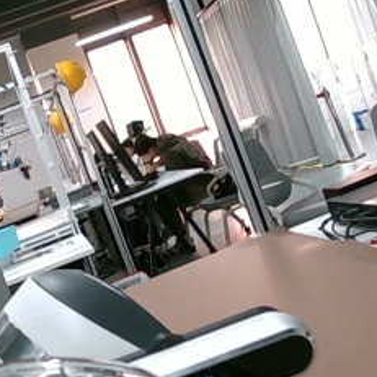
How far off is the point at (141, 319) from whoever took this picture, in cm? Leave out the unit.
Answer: 33.5
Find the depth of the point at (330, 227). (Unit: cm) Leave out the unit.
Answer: 132.9
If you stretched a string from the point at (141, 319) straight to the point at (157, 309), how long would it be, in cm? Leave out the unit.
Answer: 85.8
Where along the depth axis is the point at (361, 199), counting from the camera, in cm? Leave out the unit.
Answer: 128.7
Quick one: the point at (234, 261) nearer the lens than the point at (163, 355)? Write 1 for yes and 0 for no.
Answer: 0
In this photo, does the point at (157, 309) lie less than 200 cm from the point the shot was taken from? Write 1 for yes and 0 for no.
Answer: 1
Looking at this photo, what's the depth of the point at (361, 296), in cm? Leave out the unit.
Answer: 90.5
